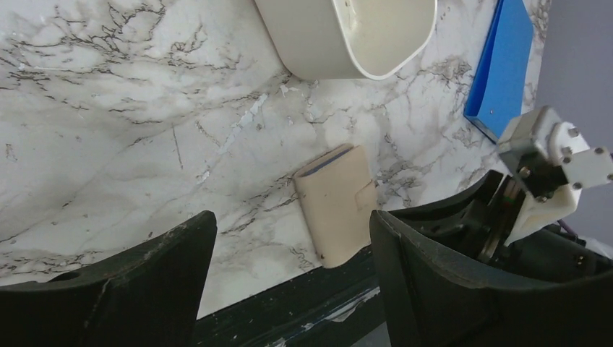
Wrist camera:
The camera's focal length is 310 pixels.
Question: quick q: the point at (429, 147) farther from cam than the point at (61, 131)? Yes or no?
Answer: yes

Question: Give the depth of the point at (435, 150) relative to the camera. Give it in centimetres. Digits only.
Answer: 42.1

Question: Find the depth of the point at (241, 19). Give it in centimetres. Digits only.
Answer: 22.3

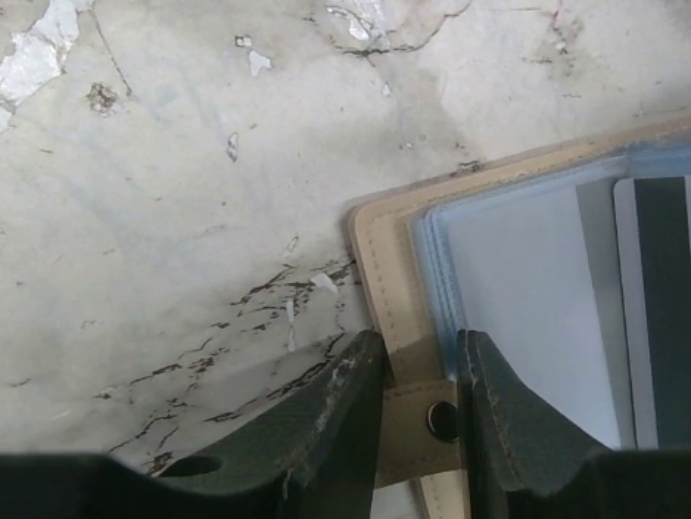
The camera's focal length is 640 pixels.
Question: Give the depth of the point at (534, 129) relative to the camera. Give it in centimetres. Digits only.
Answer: 15.6

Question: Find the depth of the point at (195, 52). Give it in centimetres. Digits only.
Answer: 13.5

